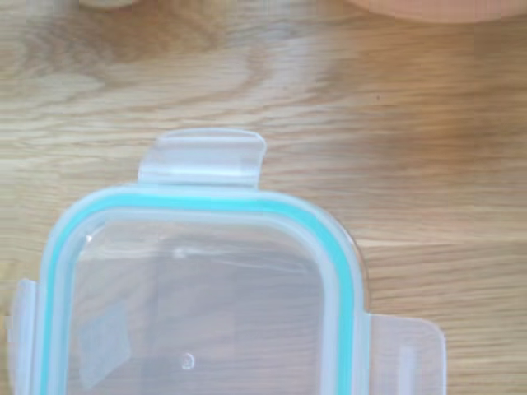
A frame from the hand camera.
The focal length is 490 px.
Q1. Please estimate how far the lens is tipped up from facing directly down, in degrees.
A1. About 16°.

